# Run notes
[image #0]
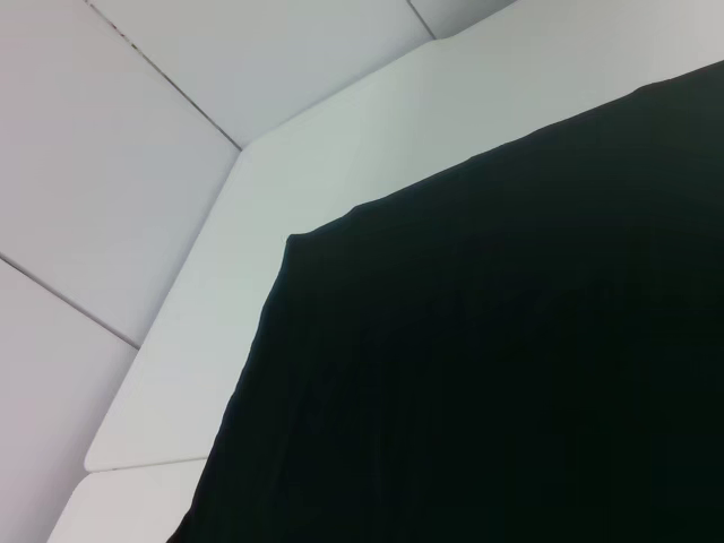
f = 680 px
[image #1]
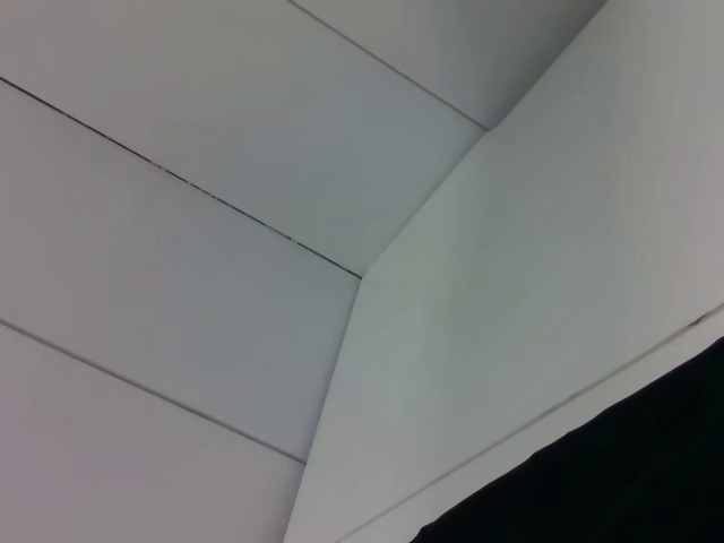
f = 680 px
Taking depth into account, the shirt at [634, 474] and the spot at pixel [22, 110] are 111 cm apart.
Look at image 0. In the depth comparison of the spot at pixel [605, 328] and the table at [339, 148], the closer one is the spot at pixel [605, 328].
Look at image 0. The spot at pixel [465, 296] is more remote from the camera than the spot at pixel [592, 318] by 10 cm.
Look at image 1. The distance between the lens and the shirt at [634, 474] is 41 cm.
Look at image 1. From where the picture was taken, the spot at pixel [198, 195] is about 123 cm away.
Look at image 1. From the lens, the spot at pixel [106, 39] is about 107 cm away.
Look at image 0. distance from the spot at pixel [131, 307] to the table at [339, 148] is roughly 36 cm
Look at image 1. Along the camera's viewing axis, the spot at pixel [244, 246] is 122 cm out.
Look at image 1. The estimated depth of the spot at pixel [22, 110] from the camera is 115 cm.
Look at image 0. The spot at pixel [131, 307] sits 94 cm from the camera.
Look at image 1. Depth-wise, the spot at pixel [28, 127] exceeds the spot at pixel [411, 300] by 16 cm.
